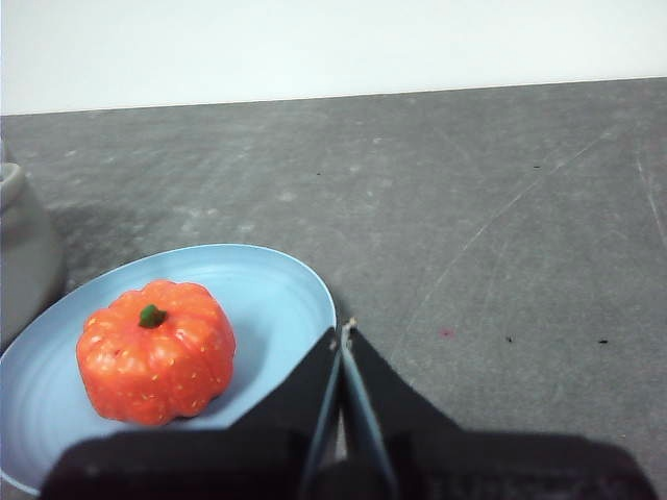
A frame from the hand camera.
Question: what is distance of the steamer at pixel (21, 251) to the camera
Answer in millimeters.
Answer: 295 mm

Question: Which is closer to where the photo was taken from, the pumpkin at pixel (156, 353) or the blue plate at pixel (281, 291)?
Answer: The pumpkin

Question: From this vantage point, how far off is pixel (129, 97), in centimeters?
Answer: 81.2 cm

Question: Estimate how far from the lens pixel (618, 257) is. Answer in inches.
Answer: 13.3 in

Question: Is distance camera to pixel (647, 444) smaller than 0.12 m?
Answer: No

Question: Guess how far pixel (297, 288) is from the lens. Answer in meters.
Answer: 0.328 m

